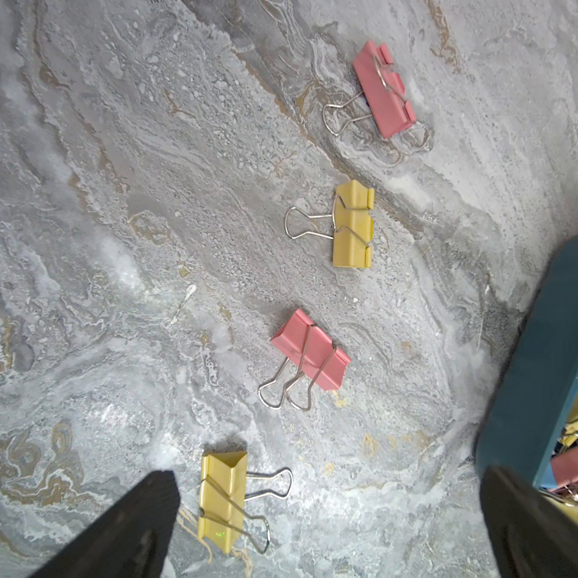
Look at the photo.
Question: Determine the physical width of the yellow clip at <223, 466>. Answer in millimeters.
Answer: 28 millimeters

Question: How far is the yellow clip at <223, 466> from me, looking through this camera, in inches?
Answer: 7.7 inches

